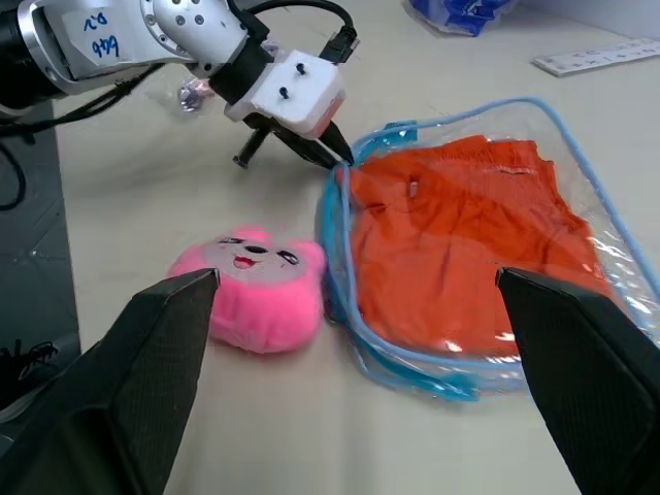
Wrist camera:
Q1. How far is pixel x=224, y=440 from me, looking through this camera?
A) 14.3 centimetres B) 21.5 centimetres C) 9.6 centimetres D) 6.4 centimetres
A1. B) 21.5 centimetres

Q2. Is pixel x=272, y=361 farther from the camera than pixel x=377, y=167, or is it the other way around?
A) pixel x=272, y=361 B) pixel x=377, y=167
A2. B) pixel x=377, y=167

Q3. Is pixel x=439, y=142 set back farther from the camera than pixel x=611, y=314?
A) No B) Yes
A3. B) Yes

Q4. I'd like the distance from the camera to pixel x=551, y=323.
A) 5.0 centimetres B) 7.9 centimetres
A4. B) 7.9 centimetres

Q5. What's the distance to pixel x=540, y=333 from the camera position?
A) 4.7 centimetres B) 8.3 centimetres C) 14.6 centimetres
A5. B) 8.3 centimetres

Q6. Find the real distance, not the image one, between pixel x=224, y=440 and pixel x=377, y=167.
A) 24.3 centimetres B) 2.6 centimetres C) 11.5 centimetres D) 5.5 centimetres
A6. A) 24.3 centimetres

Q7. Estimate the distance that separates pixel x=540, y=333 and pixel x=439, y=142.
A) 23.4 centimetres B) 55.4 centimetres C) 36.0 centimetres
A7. C) 36.0 centimetres

